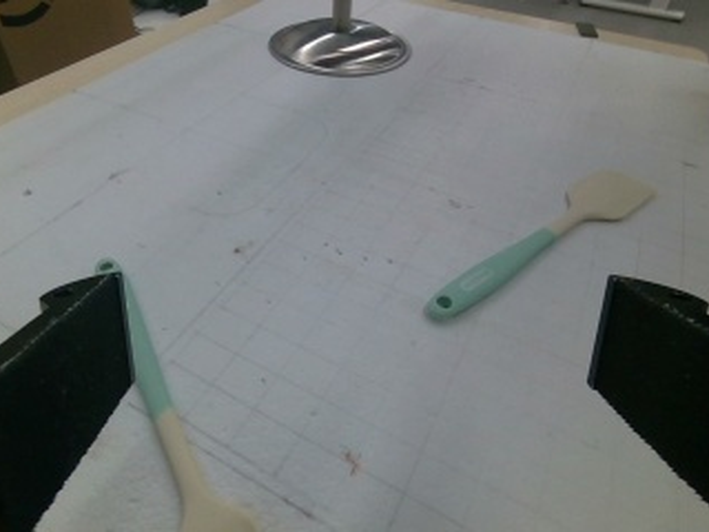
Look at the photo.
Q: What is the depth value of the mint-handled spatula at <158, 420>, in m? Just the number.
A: 0.198
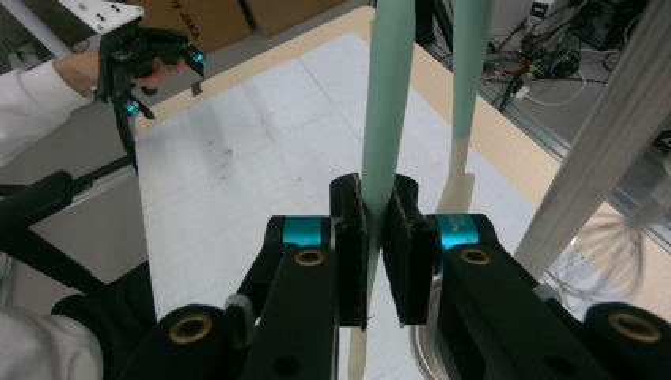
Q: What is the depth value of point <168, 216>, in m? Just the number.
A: 0.556
